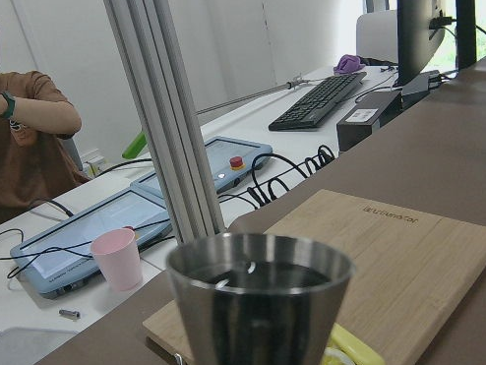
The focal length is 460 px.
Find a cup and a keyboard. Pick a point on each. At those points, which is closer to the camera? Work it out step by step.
Cup: at (114, 248), depth ≈ 77.2 cm
Keyboard: at (305, 115), depth ≈ 125.5 cm
Depths: 77.2 < 125.5
Closer: cup
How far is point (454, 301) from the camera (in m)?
0.428
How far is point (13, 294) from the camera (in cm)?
82.4
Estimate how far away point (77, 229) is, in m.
0.934
